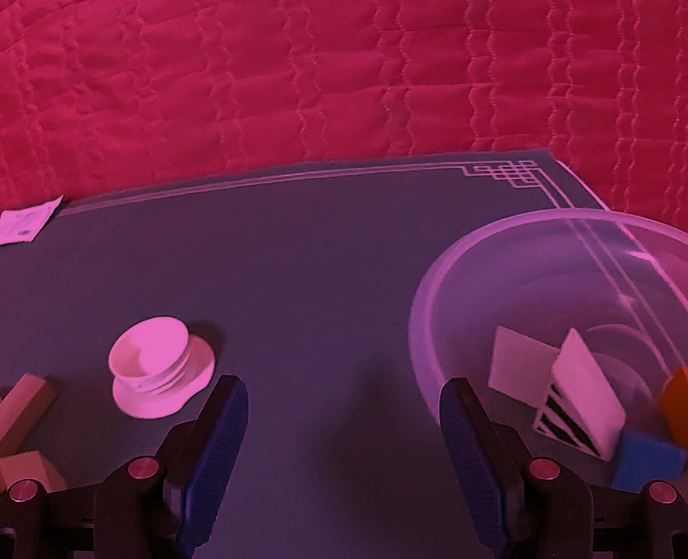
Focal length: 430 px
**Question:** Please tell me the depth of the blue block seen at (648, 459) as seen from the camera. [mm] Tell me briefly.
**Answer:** It's about 131mm away.

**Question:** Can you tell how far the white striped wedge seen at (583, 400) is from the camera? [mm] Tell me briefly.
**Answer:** It's roughly 151mm from the lens.

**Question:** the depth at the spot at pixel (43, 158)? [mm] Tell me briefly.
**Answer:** It's about 487mm away.

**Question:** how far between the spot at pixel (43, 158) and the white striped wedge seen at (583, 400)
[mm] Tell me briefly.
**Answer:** Roughly 666mm in a straight line.

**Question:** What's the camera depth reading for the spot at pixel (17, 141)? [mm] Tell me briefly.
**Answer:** It's about 472mm away.

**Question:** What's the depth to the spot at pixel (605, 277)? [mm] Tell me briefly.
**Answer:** It's roughly 247mm from the lens.

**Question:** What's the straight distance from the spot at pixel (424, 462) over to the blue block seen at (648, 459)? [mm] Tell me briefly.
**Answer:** Approximately 99mm.

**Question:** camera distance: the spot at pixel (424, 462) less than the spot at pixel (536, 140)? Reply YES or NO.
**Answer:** YES

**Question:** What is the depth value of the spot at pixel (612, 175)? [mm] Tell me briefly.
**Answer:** Its depth is about 465mm.

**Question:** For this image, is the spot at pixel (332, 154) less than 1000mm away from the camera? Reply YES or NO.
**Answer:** YES

